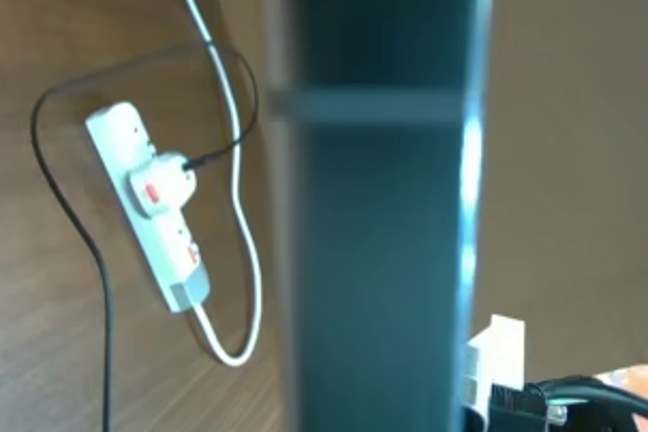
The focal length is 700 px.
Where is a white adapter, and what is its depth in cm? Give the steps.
Location: (150, 180)
Edges: (117, 102), (205, 295)
Apparent size = √((205 − 117)² + (295 − 102)²) = 212 px
True size ≈ 20.3 cm
Distance = focal length × true size / apparent size = 700 × 20.3 / 212 = 67.0 cm
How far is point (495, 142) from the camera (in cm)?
97.4
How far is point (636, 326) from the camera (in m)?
0.989
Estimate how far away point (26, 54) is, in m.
0.564
